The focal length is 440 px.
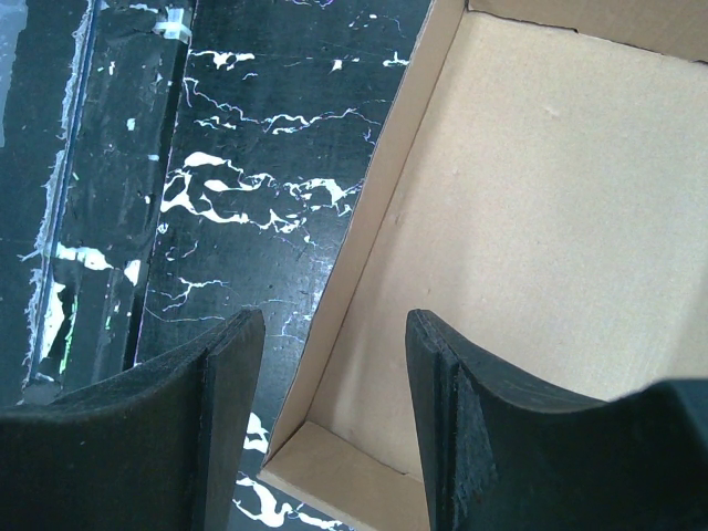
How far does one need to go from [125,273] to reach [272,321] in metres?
0.102

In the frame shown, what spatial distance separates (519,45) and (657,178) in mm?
99

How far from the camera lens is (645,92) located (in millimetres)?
219

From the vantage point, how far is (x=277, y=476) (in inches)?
7.05

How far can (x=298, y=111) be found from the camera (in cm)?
25.4

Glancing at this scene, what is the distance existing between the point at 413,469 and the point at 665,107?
0.226 metres

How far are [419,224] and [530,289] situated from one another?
0.066 metres

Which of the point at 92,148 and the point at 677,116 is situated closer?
the point at 677,116

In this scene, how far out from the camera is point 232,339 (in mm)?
117

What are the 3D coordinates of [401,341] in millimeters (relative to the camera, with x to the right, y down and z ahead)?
(25, 38, 234)

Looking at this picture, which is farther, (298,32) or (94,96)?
(94,96)

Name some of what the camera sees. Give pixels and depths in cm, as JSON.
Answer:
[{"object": "paper box", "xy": [531, 221], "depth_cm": 22.5}]

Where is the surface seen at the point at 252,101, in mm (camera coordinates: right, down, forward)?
(-61, -101, 259)

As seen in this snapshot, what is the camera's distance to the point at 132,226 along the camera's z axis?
271mm

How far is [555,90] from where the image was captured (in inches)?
8.94

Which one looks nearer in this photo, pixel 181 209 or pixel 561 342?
pixel 561 342

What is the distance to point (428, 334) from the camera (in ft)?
0.396

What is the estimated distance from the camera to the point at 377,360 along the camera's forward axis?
9.28 inches
